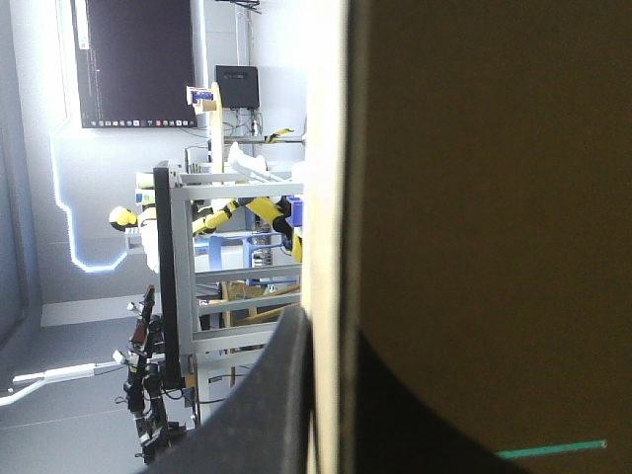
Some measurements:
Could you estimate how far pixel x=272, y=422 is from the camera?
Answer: Approx. 7.0 centimeters
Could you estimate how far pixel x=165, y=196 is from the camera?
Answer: Approx. 66.5 centimeters
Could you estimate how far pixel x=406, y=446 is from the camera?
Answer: Approx. 6.3 centimeters
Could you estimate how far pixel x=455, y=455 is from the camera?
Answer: Approx. 6.0 centimeters
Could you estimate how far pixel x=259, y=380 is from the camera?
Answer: Approx. 8.3 centimeters
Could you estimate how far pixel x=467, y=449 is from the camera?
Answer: Approx. 6.2 centimeters
